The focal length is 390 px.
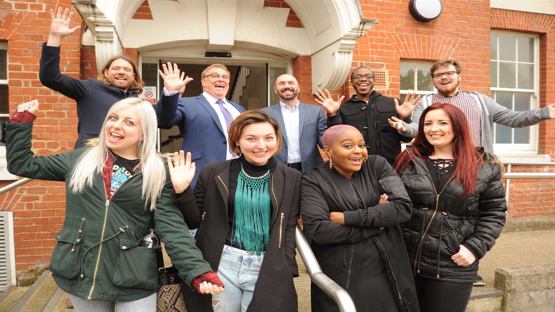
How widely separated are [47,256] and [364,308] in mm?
3771

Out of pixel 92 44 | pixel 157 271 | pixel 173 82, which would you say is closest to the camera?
pixel 157 271

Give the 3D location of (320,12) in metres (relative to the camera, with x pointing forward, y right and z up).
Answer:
(4.59, 0.51, 1.69)

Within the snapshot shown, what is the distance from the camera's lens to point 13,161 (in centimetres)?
182

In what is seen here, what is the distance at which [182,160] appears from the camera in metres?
1.96

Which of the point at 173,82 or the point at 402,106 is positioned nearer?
the point at 173,82

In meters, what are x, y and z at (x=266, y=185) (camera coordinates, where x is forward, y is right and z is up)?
(2.10, -0.06, -0.16)

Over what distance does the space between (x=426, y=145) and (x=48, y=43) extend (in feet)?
7.87

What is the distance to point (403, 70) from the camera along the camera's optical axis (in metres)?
5.59

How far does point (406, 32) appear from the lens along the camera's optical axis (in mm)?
5336

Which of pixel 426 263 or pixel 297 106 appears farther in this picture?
pixel 297 106

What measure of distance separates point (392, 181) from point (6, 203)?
4.09 meters

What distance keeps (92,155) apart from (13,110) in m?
3.00

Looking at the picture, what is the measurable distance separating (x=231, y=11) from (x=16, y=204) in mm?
3244

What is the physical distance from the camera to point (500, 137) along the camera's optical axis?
6.36 m

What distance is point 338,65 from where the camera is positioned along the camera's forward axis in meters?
4.44

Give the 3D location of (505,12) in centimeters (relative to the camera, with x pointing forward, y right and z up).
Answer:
(599, 350, 220)

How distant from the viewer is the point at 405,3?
17.5 feet

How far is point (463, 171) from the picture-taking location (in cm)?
221

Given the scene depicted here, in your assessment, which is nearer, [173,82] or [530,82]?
[173,82]

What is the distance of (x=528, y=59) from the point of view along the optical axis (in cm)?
639

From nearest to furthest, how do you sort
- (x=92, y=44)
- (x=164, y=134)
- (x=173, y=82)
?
(x=173, y=82), (x=92, y=44), (x=164, y=134)

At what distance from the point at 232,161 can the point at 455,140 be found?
1.35 m
